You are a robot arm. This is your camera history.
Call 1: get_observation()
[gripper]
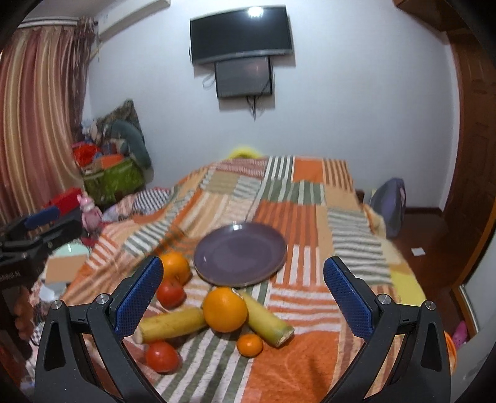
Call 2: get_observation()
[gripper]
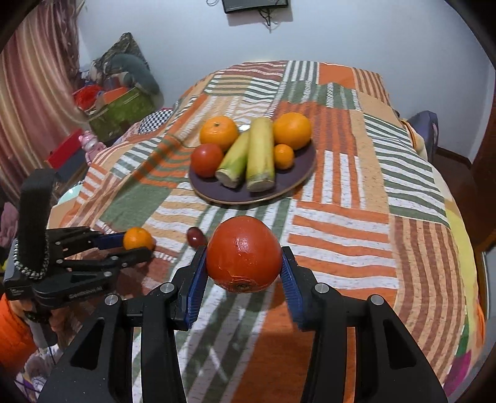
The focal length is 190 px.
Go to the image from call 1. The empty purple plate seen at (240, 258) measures 0.19 meters across.
